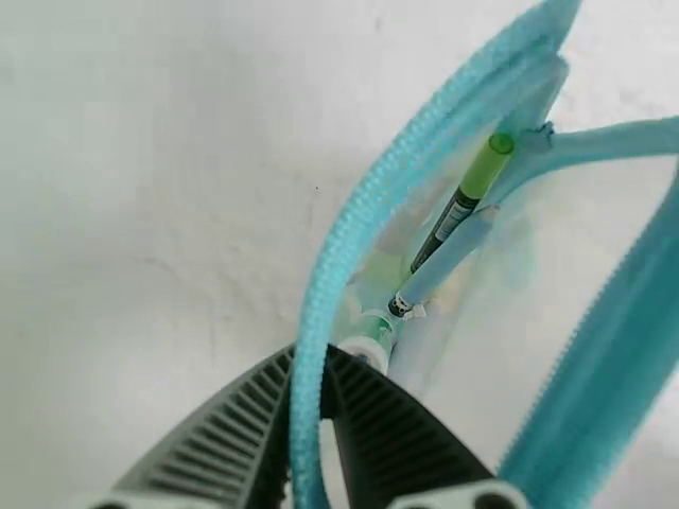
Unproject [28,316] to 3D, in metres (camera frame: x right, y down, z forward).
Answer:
(-0.192, 0.037, 0.296)

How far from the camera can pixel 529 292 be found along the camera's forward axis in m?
0.284

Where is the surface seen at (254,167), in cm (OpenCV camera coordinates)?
(-5.4, -5.6, 29.9)

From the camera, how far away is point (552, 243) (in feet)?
0.938

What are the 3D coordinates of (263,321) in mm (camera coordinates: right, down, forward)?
(-47, 39, 289)

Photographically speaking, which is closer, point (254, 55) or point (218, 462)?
point (218, 462)

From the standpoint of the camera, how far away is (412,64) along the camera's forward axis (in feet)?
0.984

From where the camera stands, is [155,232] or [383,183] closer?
[383,183]

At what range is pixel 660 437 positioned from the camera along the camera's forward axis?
273 millimetres

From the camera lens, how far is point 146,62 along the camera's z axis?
1.014 feet

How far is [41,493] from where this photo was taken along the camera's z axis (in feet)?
0.933

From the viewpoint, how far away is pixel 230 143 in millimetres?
301

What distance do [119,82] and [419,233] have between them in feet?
0.703

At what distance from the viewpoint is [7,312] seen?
11.68 inches

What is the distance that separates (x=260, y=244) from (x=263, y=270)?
0.016 metres

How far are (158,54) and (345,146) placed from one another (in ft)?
0.443

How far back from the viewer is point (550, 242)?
0.286 m

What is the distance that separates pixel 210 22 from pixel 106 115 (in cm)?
8.9

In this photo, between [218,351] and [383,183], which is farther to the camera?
[218,351]

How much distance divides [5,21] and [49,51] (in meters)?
0.040

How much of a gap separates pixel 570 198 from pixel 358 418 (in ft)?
0.780
